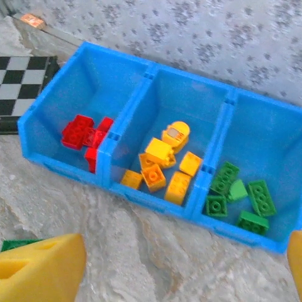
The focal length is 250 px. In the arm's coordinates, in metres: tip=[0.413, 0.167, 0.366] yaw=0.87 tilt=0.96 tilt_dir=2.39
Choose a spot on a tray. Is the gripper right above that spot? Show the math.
Tray: pixel (268, 102)
Where the gripper would land: (173, 280)
Error right in the image ≈ 0.163 m
Error up in the image ≈ 0.267 m
Image right, in the arm's axes = (cos(yaw), sin(yaw)) = (cos(0.87), sin(0.87)) = (0.645, 0.764)
Image up, in the arm's axes = (-sin(yaw), cos(yaw)) = (-0.764, 0.645)
Move = error right · image right + error up · image up = 0.163 · (0.645, 0.764) + 0.267 · (-0.764, 0.645) = (-0.099, 0.297) m
Goal = tip + move = (0.413, 0.167) + (-0.099, 0.297) = (0.314, 0.464) m
Distance to move = √((-0.099)² + 0.297²) = 0.313 m
Lined up (within 0.02 m)? 0.313 ≥ 0.02, so no
